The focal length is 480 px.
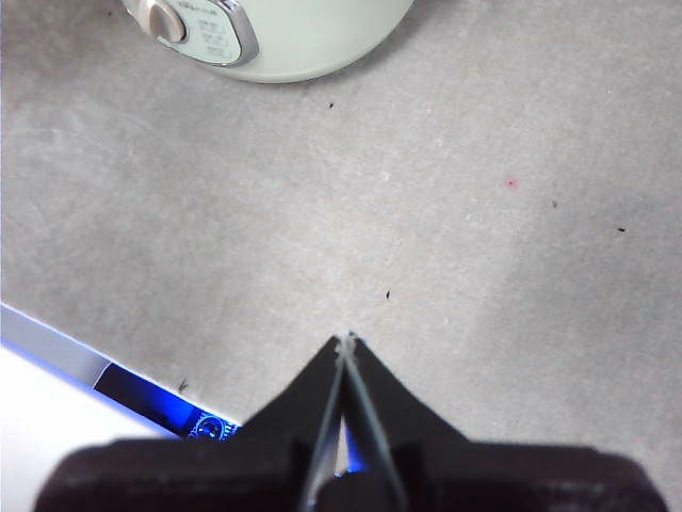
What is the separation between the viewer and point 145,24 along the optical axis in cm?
31.5

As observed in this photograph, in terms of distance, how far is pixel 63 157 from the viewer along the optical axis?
1.293 ft

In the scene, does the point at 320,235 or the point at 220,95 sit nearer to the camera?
the point at 320,235

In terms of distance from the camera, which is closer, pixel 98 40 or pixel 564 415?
pixel 564 415

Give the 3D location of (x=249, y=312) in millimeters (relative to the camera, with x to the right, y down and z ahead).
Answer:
(-75, 43, 363)

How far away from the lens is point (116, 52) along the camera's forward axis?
41.5 cm

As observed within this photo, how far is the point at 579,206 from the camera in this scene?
375 mm

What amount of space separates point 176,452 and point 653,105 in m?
0.455

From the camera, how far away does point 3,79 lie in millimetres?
410

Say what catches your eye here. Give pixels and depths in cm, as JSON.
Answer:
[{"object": "pot", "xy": [276, 37], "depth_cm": 33.0}]

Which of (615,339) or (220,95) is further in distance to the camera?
(220,95)

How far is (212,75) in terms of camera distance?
410mm

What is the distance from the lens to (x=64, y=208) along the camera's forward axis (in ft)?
1.259

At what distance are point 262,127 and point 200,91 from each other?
6.3 cm

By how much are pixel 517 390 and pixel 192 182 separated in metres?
0.294

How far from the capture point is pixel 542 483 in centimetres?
5.3

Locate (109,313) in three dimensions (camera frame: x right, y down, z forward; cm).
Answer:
(-18.1, 4.4, 36.4)

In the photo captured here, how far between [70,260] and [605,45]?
470 millimetres
